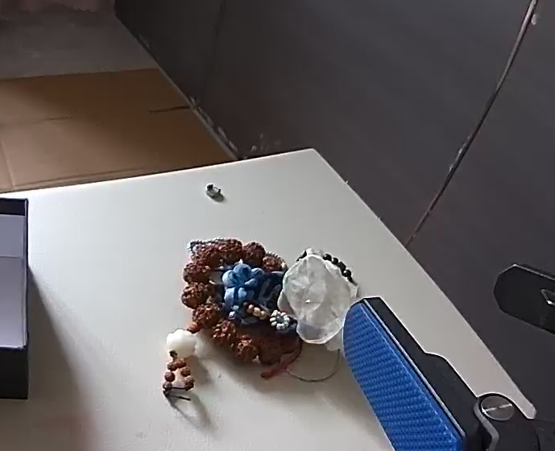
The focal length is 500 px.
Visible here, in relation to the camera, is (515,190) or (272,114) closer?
(515,190)

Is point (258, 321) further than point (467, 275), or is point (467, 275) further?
point (467, 275)

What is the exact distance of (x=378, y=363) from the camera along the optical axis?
0.104 metres

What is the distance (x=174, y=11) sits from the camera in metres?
1.359

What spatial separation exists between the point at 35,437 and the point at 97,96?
1198 millimetres

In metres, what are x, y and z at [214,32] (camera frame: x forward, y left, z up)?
(1.227, 0.151, 0.503)

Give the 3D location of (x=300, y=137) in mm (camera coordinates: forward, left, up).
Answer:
(1068, -52, 188)

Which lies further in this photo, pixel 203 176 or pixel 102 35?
pixel 102 35

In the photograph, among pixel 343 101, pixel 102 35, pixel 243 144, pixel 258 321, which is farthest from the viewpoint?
pixel 102 35

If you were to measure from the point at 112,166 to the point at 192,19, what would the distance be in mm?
512

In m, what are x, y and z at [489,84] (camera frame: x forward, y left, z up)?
(0.703, -0.341, 0.199)

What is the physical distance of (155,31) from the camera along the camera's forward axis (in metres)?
1.469

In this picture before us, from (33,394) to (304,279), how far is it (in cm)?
19.1

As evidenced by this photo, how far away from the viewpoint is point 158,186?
0.427 meters

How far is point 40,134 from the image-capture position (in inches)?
42.48

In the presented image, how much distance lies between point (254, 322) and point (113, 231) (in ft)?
0.440

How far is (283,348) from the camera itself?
0.343m

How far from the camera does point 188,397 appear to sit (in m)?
0.296

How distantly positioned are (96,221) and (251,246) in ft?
0.408

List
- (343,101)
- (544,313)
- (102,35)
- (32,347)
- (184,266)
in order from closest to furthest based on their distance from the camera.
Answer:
1. (544,313)
2. (32,347)
3. (184,266)
4. (343,101)
5. (102,35)

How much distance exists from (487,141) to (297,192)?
1.359ft

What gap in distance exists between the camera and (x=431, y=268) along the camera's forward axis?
2.831ft

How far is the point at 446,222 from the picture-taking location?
82.2 centimetres
